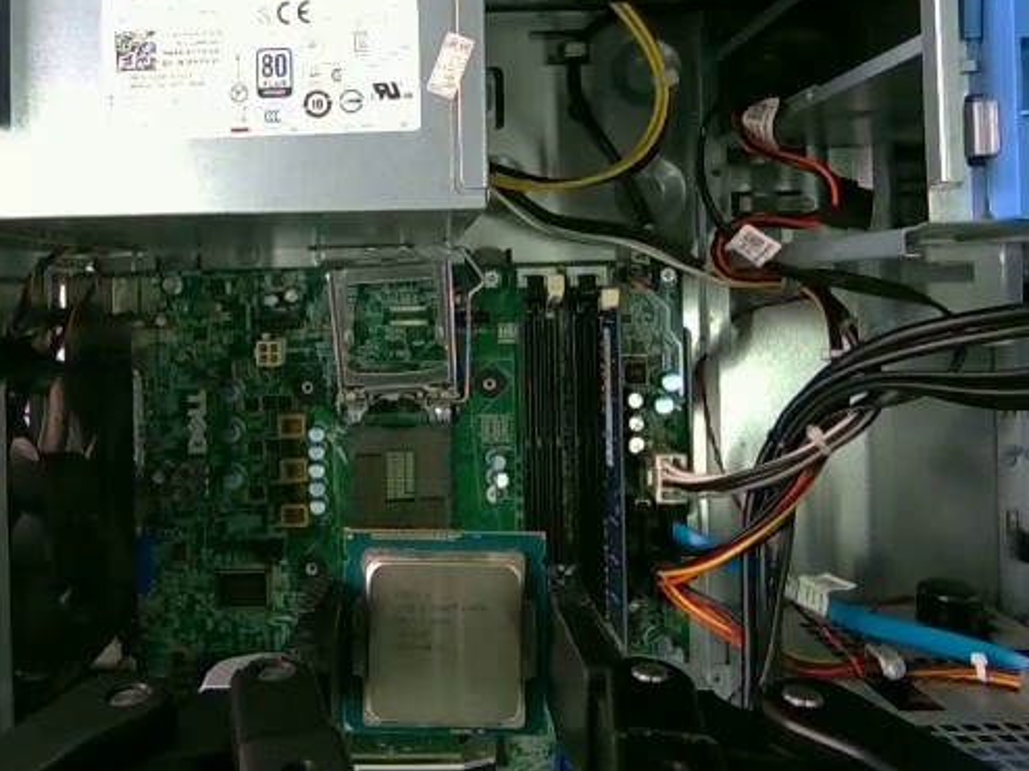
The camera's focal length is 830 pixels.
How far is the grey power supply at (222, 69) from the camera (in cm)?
20.3
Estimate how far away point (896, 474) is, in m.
0.35
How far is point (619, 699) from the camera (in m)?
0.10
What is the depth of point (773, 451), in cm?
29.2
